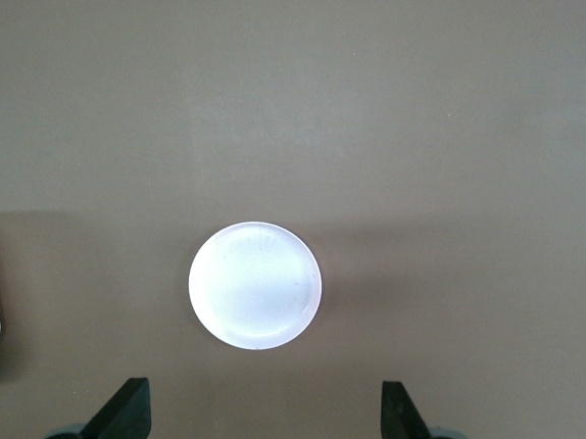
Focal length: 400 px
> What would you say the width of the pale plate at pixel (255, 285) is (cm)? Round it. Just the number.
19
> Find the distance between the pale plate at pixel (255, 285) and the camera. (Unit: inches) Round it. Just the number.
22
